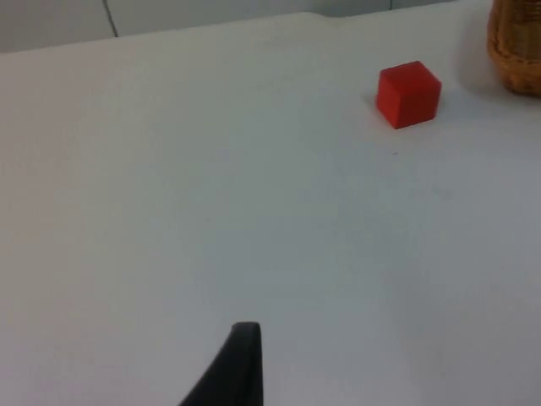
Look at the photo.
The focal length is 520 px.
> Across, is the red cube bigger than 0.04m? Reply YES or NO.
YES
